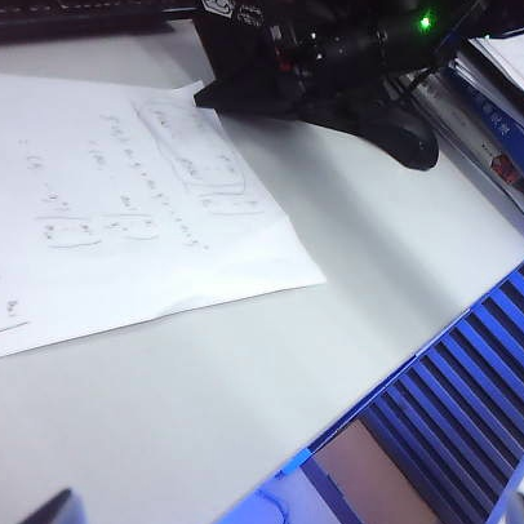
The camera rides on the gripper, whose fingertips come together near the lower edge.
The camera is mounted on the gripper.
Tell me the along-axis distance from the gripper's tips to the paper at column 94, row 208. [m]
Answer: around 0.259 m
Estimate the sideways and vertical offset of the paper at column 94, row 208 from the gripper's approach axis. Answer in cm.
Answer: left by 14.5 cm and down by 6.2 cm
